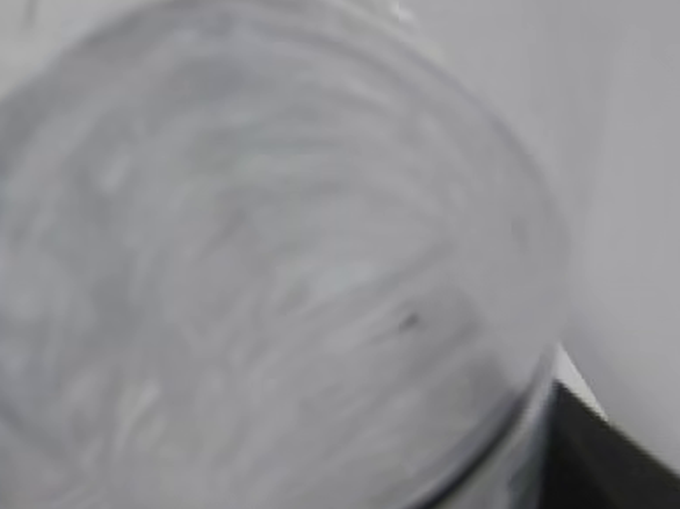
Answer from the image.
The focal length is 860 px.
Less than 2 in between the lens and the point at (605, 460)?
Nope.
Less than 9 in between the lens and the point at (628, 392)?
Nope.
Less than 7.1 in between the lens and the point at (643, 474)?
Yep.
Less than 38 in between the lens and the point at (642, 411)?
Yep.
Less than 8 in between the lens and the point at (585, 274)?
Nope.
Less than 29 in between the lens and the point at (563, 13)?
Yep.
